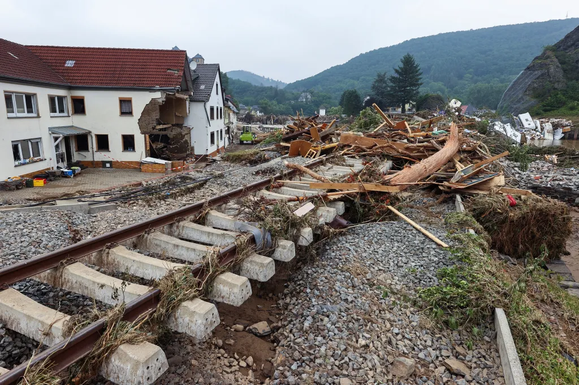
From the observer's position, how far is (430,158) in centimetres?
1034

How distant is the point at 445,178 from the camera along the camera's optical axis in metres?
10.3

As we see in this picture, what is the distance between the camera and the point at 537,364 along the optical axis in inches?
164

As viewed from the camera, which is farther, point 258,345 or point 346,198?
point 346,198

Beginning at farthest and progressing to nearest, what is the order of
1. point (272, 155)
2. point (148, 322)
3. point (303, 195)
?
1. point (272, 155)
2. point (303, 195)
3. point (148, 322)

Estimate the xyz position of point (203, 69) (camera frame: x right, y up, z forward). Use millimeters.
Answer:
(-7594, 10856, 30828)

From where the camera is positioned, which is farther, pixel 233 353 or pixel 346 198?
pixel 346 198

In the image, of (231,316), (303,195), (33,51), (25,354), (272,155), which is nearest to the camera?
(25,354)

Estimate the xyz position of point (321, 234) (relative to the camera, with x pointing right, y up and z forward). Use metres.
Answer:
(0.57, -0.76, 6.29)

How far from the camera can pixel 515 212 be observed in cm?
809

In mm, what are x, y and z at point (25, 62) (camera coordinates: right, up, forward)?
(-14718, 7257, 19531)

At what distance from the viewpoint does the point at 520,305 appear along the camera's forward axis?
15.9 feet

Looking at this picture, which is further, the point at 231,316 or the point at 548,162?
the point at 548,162

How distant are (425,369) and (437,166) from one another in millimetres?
7624

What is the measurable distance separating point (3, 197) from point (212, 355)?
557 inches

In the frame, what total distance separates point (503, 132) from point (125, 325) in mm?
31831

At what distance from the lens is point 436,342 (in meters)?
4.23

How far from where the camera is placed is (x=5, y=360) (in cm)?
357

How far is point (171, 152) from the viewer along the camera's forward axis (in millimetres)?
26750

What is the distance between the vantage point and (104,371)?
2725mm

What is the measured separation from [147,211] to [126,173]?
11.7 metres

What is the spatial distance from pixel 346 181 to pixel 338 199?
88 cm

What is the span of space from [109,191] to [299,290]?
11459 millimetres
